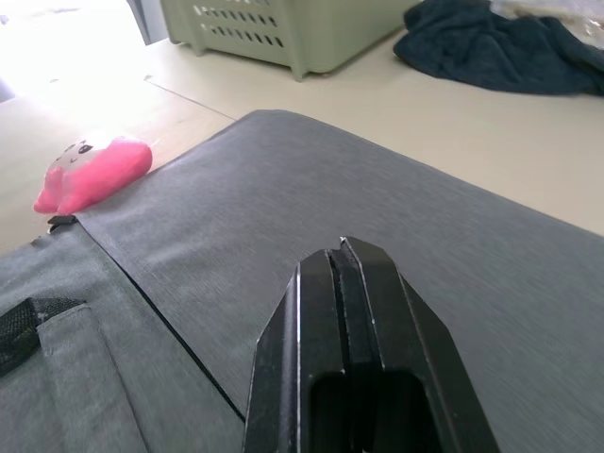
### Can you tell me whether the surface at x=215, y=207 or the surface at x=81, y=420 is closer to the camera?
the surface at x=81, y=420

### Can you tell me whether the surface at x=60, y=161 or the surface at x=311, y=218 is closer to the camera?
the surface at x=311, y=218

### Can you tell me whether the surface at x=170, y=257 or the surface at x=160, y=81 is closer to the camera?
the surface at x=170, y=257

